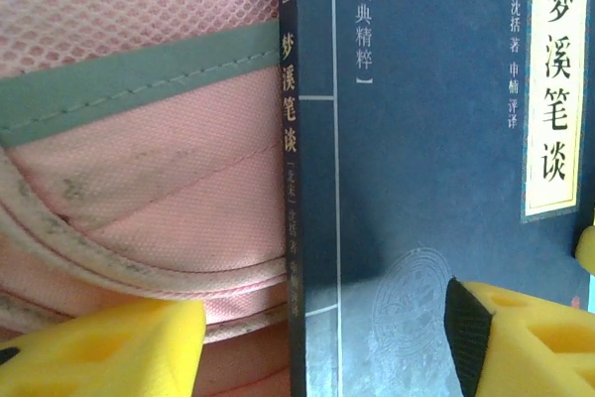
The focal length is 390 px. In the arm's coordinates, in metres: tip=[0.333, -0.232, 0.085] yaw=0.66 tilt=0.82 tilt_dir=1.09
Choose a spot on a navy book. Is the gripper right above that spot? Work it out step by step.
Navy book: at (436, 169)
Spot straight below the gripper: (328, 300)
Gap right in the image ≈ 0.034 m
Gap up in the image ≈ 0.029 m
Image right, in the arm's axes = (cos(yaw), sin(yaw)) = (cos(0.66), sin(0.66)) = (0.790, 0.613)
Image up, in the arm's axes = (-sin(yaw), cos(yaw)) = (-0.613, 0.790)
Move = gap right × image right + gap up × image up = 0.034 × (0.790, 0.613) + 0.029 × (-0.613, 0.790) = (0.009, 0.044) m
Goal = tip + move = (0.333, -0.232) + (0.009, 0.044) = (0.342, -0.188) m
Distance to move = √(0.009² + 0.044²) = 0.045 m
Lined up (within 0.02 m)? 0.045 ≥ 0.02, so no
